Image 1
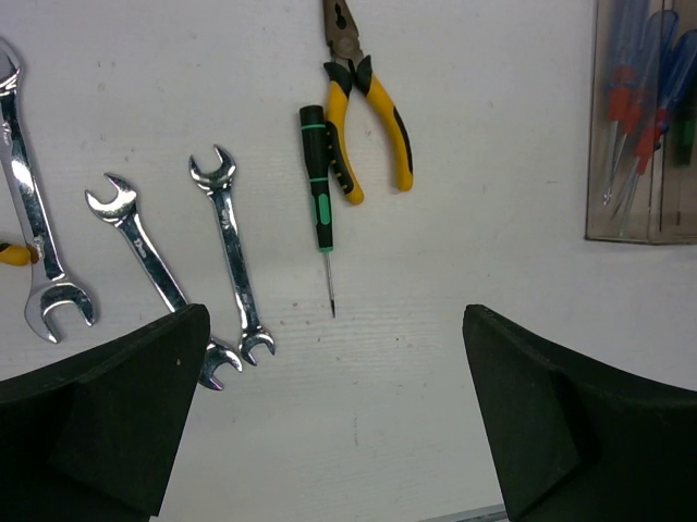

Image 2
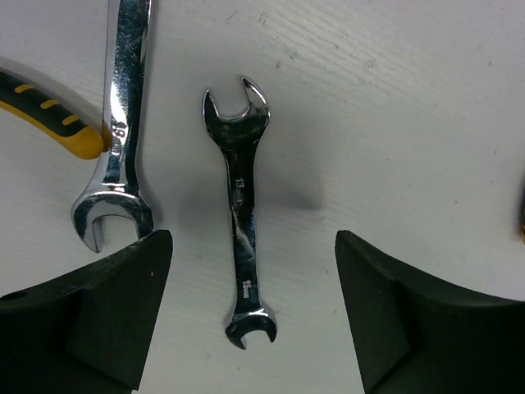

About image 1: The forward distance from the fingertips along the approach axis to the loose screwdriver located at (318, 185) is 14.1 centimetres.
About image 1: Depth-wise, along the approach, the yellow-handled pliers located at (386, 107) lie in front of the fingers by 18.9 centimetres.
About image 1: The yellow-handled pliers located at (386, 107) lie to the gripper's right.
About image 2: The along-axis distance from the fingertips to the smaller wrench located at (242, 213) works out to 1.3 centimetres.
